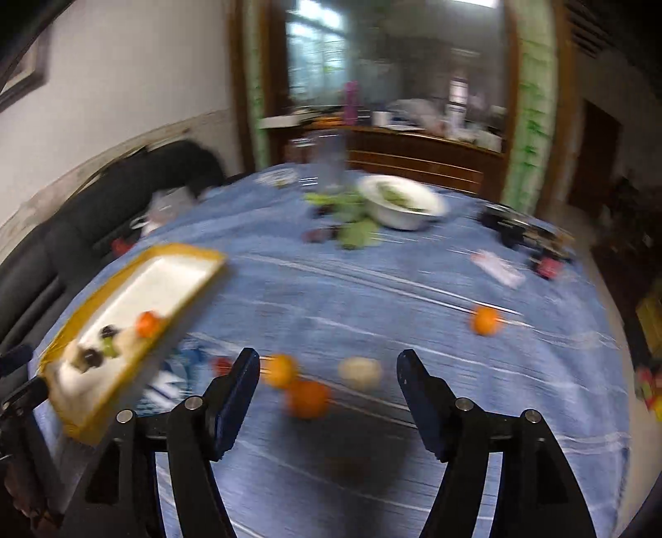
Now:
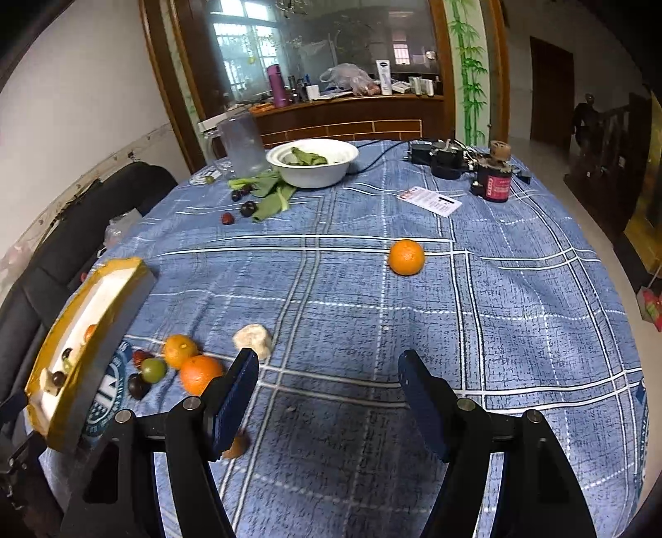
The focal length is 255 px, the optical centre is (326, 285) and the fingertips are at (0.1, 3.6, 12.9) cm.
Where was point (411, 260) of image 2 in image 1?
[490, 324]
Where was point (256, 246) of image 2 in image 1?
[350, 276]
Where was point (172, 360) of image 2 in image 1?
[278, 378]
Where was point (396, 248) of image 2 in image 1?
[481, 312]
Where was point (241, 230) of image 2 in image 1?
[331, 254]
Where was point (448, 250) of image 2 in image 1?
[512, 320]
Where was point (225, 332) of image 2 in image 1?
[324, 358]
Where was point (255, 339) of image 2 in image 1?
[363, 373]
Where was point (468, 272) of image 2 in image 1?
[525, 342]
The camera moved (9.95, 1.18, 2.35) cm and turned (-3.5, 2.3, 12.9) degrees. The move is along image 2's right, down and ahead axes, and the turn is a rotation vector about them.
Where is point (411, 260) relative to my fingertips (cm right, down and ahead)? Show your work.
Match in image 1: (490, 324)
Lens distortion: too large to triangulate
Estimated depth ≈ 22.4 cm
Right of the camera ≈ 7.8 cm
Down from the camera ≈ -2.3 cm
From the fingertips = (right, down, depth) − fingertips = (7.8, -2.3, 22.4) − (0.1, 3.6, 12.9) = (7.7, -5.9, 9.5) cm
If I closed now, would that point be between the fingertips? no
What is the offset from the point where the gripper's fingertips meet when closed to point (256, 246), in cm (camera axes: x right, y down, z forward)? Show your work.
Match in image 1: (350, 276)
Lens distortion: small
Corrected for the turn = (350, 276) rotated by (3.5, -2.3, -12.9) degrees = (336, 257)
Disparity in x = 336 − 256 = 80 px
Pixels from centre = 336 − 326 = 10 px
Depth = (focal length × move right − pixels from centre × move ahead) ÷ disparity = (255 × 9.95 − 10 × 2.35) ÷ 80 = (2537.25 − 23.5) ÷ 80 = 2513.75 ÷ 80 = 31.4 cm
Right of the camera ≈ -9.0 cm
Down from the camera ≈ -5.1 cm
From the fingertips = (right, down, depth) − fingertips = (-9.0, -5.1, 31.4) − (0.1, 3.6, 12.9) = (-9.1, -8.7, 18.5) cm
If I closed now, would that point be between the fingertips? no
